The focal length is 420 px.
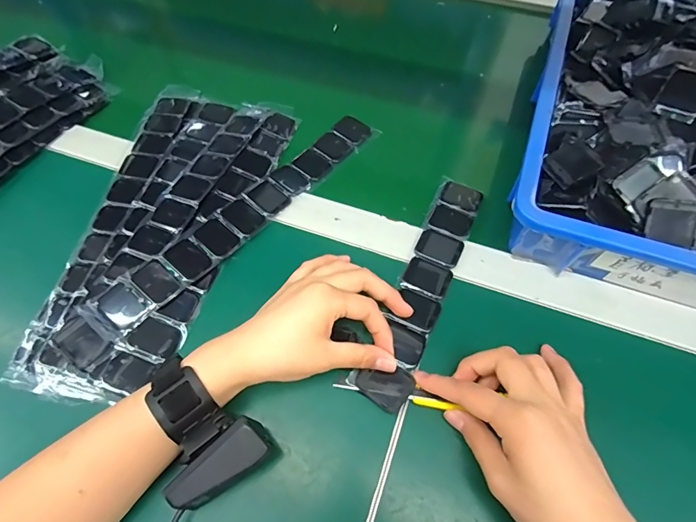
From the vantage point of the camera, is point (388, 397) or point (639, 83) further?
point (639, 83)

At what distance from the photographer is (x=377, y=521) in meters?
0.29

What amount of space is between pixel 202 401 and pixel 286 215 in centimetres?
19.5

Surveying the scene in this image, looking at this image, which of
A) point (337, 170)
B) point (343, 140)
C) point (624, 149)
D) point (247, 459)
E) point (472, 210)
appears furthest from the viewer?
point (337, 170)

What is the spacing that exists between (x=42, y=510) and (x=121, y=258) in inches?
7.82

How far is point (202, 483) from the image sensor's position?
264mm

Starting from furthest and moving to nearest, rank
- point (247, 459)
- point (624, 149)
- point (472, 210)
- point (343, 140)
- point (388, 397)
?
point (343, 140)
point (472, 210)
point (624, 149)
point (388, 397)
point (247, 459)

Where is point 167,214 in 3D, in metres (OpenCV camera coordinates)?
(-0.173, -0.045, 0.389)

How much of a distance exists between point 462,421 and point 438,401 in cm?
2.1

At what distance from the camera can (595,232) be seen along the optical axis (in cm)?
31.9

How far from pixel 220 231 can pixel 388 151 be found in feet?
1.19

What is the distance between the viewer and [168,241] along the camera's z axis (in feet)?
1.21

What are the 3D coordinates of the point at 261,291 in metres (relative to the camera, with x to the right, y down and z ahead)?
(-0.082, 0.028, 0.386)

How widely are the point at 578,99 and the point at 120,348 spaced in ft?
1.47

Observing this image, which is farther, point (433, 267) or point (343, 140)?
point (343, 140)

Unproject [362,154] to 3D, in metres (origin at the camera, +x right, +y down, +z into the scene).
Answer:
(0.022, -0.167, 0.652)

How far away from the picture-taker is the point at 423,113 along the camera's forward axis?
64.4 centimetres

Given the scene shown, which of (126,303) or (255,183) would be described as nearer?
(126,303)

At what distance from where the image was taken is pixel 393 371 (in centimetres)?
32.1

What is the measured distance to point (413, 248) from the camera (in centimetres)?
38.8

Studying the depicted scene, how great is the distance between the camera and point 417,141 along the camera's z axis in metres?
0.66

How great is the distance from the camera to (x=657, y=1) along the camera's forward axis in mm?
418
